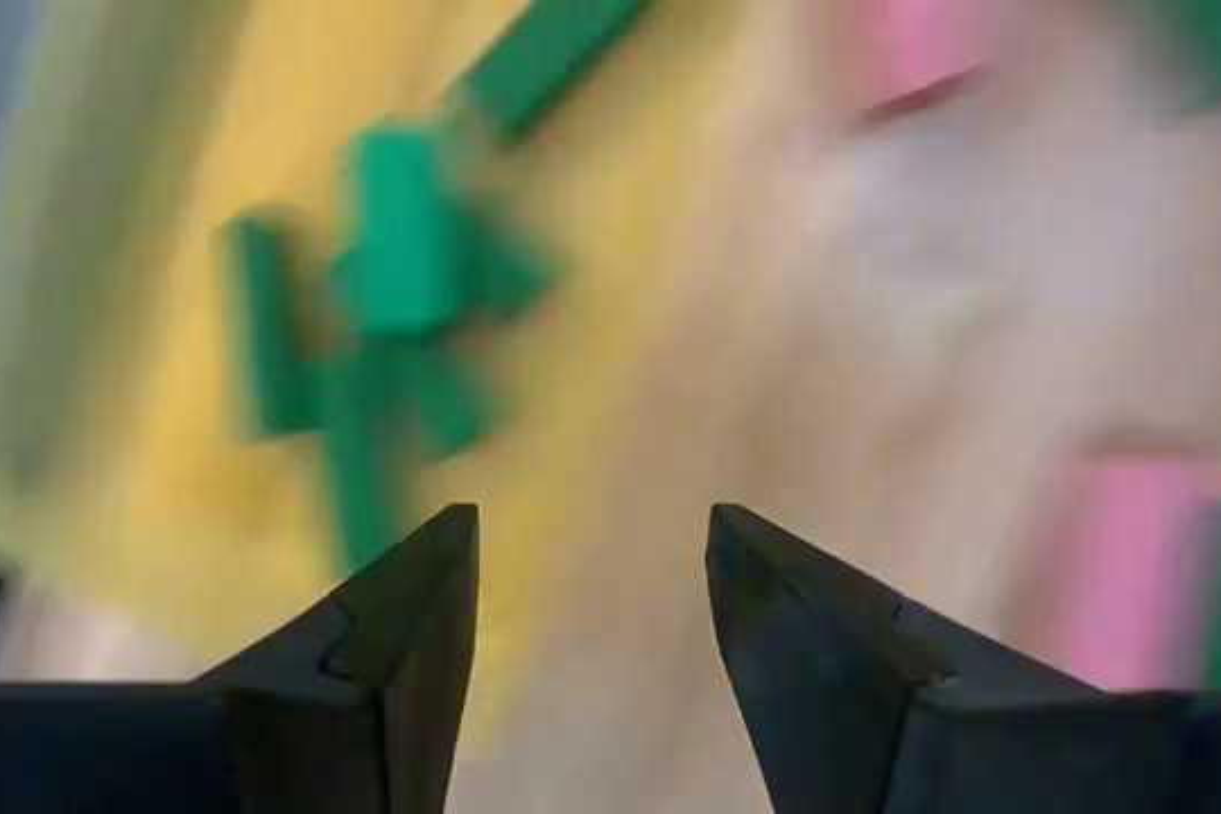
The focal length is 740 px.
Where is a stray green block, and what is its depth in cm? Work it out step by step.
Location: (405, 281)
Edges: (405, 127), (405, 333)
Span in pixels = 333 − 127 = 206 px
True span ≈ 6.1 cm
Distance from the camera = focal length × true span ÷ span in pixels = 740 × 6.1 ÷ 206 = 21.9 cm
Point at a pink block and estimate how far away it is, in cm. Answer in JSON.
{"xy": [1133, 573], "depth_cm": 19.3}
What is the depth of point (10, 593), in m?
0.29
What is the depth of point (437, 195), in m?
0.21
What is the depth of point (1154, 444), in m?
0.20
